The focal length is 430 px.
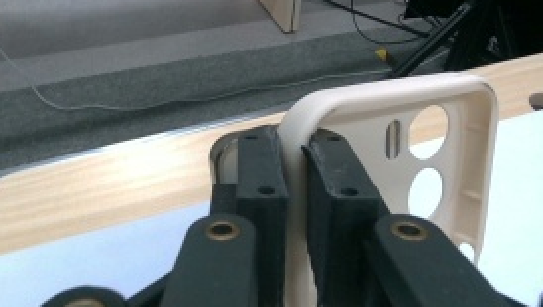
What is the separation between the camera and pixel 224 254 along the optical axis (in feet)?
0.219

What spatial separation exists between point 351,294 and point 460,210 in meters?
0.136

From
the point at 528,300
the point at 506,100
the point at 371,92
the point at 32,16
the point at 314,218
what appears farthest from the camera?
the point at 32,16

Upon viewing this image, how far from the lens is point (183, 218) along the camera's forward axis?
30.8 cm

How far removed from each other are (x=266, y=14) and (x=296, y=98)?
0.602 metres

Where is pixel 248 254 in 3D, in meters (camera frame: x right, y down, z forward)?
(-0.004, 0.016, 0.067)

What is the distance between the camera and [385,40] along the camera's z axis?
1.802 meters

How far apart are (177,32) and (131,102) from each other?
47.2 centimetres

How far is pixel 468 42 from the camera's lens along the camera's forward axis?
1465 millimetres

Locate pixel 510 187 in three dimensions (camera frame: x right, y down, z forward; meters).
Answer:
(0.189, 0.026, 0.349)

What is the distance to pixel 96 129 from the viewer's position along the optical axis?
1.349 metres

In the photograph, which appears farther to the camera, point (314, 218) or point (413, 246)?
point (314, 218)

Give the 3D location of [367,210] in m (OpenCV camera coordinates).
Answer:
(0.018, 0.010, 0.080)

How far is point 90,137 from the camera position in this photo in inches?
51.98

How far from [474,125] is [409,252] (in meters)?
0.139

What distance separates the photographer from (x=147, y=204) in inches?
13.43

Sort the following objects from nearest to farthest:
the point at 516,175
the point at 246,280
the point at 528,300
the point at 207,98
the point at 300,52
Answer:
the point at 246,280 → the point at 528,300 → the point at 516,175 → the point at 207,98 → the point at 300,52

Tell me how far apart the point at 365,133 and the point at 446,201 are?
2.77 inches

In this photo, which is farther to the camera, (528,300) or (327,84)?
(327,84)

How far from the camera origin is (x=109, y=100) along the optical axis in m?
1.447

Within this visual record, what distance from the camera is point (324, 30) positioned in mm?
1829

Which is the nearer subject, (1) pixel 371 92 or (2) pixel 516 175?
(1) pixel 371 92

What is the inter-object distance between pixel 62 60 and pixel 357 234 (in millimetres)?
1769
